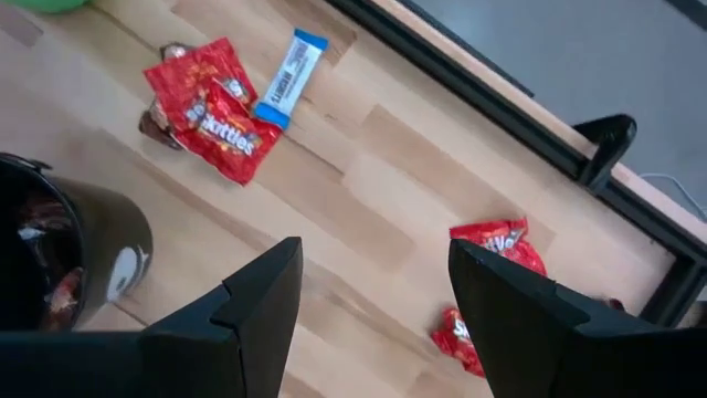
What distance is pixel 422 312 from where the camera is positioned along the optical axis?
0.35 m

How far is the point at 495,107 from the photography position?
0.35 metres

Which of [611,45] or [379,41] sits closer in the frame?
[379,41]

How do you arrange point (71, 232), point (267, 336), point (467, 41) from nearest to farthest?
point (267, 336) → point (71, 232) → point (467, 41)

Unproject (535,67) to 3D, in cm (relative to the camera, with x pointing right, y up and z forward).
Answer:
(62.5, 43.9, 121.6)

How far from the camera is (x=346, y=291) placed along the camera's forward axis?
1.153 ft

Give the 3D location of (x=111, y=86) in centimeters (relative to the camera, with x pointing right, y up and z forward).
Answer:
(-23.4, 10.7, 34.6)

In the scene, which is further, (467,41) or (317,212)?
(467,41)

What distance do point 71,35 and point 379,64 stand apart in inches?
11.84

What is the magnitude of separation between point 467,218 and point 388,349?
151mm

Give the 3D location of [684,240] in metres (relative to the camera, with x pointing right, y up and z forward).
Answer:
(0.326, -0.043, 0.349)

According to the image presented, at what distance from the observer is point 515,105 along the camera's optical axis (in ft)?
1.13

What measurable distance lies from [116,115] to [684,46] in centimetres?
171.2

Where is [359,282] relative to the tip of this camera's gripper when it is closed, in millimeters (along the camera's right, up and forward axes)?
(-3, -65, 243)

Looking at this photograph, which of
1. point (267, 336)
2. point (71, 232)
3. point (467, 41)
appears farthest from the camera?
point (467, 41)

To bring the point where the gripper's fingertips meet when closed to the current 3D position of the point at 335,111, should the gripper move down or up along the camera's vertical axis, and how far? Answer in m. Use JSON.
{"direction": "up", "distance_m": 0.102}

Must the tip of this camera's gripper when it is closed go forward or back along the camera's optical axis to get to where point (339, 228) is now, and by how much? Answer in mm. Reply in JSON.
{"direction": "forward", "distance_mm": 243}

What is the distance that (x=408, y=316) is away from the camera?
1.158 feet

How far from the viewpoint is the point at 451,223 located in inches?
13.98

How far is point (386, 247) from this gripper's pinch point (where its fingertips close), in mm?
247

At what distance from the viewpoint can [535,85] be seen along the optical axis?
1214 millimetres

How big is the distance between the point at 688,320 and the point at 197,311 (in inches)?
18.48

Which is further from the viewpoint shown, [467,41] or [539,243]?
[467,41]

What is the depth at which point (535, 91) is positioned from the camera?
121.2 centimetres

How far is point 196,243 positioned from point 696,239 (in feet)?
1.60

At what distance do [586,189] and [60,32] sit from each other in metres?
0.54

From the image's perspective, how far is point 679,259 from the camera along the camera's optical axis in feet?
1.17
